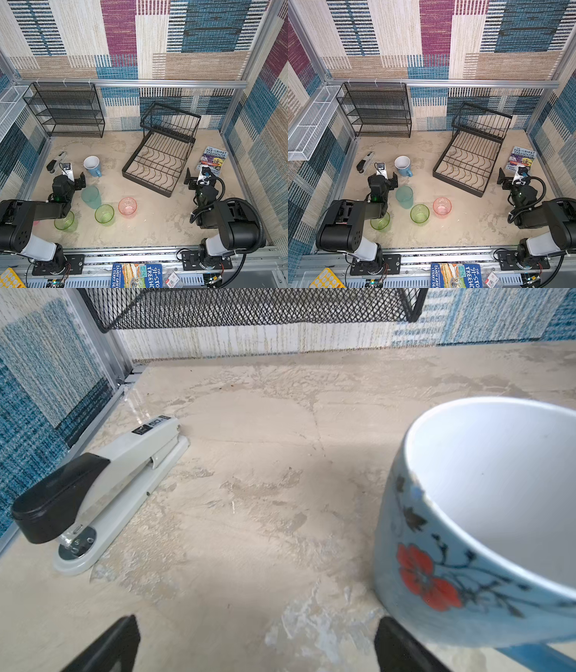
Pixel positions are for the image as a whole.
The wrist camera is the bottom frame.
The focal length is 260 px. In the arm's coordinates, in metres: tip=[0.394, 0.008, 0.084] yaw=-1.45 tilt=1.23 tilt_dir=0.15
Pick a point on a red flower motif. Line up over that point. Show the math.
Red flower motif: pixel (427, 581)
Going straight down, the gripper lands at: (268, 670)
Gap right in the image ~ 0.064 m
Gap up in the image ~ 0.011 m
Image right, in the arm's axes = (cos(yaw), sin(yaw)) = (cos(-1.45), sin(-1.45)) = (0.121, -0.993)
Image up, in the arm's axes = (-sin(yaw), cos(yaw)) = (0.993, 0.121)
Move = gap right * image right + gap up * image up = 0.064 * (0.121, -0.993) + 0.011 * (0.993, 0.121) = (0.019, -0.062) m
Goal = tip + move = (0.394, 0.008) + (0.019, -0.062) = (0.413, -0.054) m
Length of the move = sqrt(0.019**2 + (-0.062)**2) = 0.065 m
Already lined up (within 0.02 m)? 0.065 >= 0.02, so no
